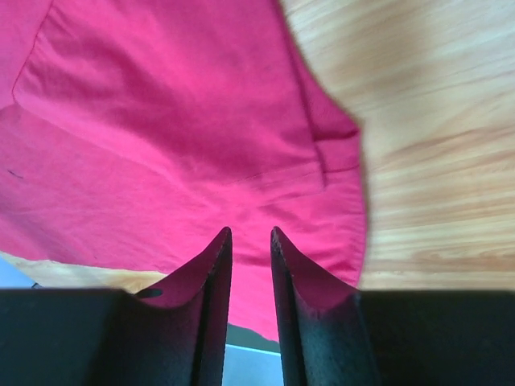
- left or right from the jaws to the cloth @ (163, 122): left
- fingers to the cloth forward along the tool axis (inches): 3.3
